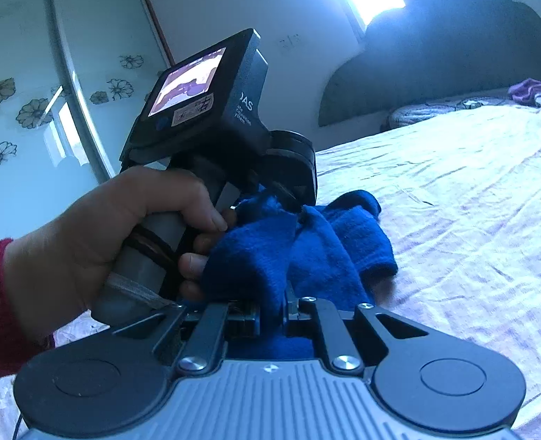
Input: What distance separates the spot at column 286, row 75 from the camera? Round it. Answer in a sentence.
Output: Relative to the camera, the spot at column 286, row 75 sits at a depth of 135 cm.
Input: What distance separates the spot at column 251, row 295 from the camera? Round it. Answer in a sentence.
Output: Relative to the camera, the spot at column 251, row 295 sits at a depth of 10 cm.
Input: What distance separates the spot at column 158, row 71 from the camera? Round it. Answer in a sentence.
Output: Relative to the camera, the spot at column 158, row 71 sits at a depth of 136 cm.
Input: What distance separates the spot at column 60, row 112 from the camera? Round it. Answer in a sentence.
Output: Relative to the camera, the spot at column 60, row 112 sits at a depth of 79 cm.
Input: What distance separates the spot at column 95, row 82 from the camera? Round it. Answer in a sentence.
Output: Relative to the camera, the spot at column 95, row 82 sits at a depth of 93 cm.
